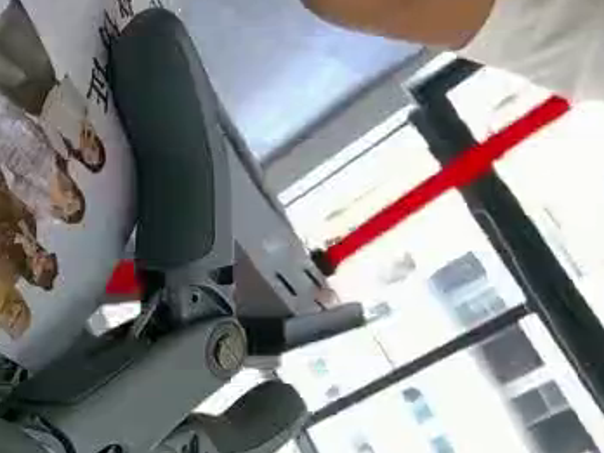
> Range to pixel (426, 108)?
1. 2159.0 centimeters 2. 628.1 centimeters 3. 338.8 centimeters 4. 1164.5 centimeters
3
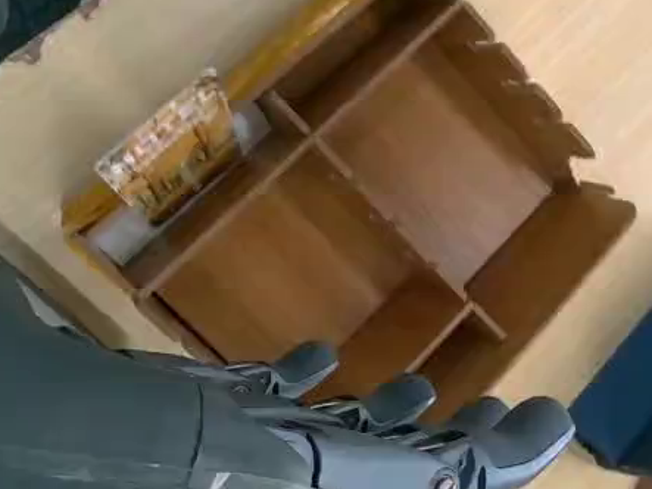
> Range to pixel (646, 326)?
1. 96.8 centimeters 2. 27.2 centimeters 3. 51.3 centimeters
3
